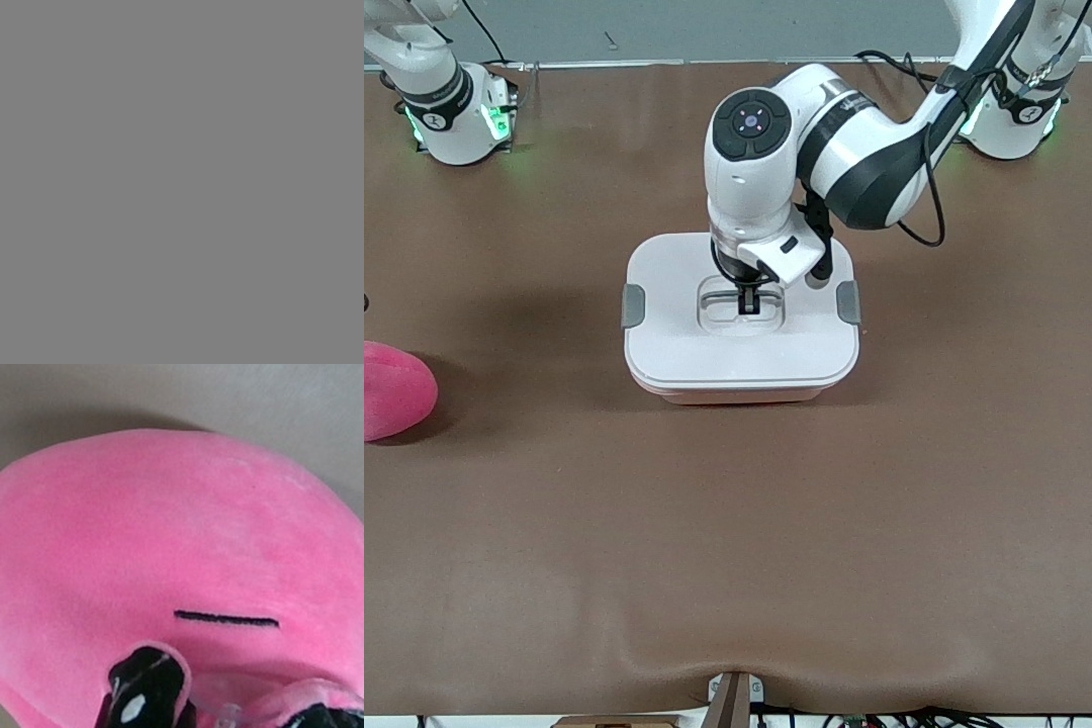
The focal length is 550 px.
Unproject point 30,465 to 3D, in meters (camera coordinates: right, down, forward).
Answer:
(-0.062, -0.033, 0.223)

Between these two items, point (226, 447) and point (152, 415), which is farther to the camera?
point (152, 415)

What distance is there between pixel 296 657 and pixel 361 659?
3.0cm

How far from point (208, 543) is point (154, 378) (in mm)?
123

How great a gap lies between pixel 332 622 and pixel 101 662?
80 mm

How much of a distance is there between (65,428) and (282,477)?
124 millimetres

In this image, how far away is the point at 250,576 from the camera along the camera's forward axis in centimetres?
18.8

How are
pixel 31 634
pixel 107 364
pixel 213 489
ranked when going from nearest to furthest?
pixel 31 634 → pixel 213 489 → pixel 107 364

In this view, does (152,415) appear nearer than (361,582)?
No

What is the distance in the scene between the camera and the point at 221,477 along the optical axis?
208 millimetres

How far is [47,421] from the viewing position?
28.3 cm

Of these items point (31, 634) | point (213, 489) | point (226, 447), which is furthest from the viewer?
point (226, 447)

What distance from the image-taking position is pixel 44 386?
0.910ft

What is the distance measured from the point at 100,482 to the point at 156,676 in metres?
0.09

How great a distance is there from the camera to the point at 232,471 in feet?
0.70

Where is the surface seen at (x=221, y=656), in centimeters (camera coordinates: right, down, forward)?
(1.2, 3.5, 17.7)

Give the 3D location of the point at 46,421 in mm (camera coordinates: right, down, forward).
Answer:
(-70, -65, 283)

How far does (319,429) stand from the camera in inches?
11.35

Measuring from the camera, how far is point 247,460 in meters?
0.22

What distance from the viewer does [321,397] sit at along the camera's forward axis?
283 millimetres

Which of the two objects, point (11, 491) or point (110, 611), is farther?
point (11, 491)

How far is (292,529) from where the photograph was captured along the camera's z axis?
0.663 ft

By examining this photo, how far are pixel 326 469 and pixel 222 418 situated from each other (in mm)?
63
